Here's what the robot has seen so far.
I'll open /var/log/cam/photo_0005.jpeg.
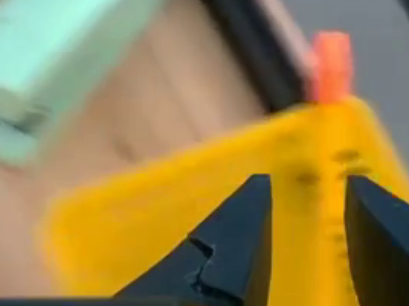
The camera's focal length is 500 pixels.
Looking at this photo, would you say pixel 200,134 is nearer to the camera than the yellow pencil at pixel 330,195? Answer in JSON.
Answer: {"value": false}
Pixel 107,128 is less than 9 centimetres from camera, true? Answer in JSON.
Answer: {"value": false}
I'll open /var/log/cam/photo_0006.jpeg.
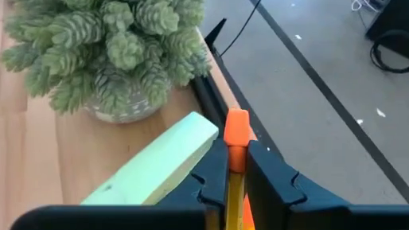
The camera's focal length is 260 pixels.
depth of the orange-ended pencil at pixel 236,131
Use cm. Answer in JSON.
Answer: {"value_cm": 10.5}
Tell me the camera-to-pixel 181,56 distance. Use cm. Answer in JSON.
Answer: {"value_cm": 17.4}
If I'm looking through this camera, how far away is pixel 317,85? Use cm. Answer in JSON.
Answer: {"value_cm": 148.5}
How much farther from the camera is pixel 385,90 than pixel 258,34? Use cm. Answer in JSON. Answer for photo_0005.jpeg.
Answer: {"value_cm": 102.6}
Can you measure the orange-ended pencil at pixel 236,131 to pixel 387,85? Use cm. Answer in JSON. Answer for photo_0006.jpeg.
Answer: {"value_cm": 185.4}
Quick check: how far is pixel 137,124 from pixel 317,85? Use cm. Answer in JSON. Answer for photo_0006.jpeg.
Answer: {"value_cm": 144.6}
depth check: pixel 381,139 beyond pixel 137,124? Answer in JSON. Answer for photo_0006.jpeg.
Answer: {"value": true}
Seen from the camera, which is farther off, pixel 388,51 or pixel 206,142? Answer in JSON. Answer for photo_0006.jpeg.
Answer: {"value": "pixel 388,51"}
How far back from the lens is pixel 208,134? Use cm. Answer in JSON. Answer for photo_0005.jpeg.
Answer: {"value_cm": 21.8}
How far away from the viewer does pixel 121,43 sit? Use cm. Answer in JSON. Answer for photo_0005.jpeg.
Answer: {"value_cm": 21.4}
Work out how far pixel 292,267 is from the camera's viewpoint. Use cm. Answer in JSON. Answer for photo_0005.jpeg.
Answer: {"value_cm": 19.2}
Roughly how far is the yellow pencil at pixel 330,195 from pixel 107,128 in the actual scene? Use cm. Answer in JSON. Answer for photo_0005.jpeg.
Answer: {"value_cm": 9.4}
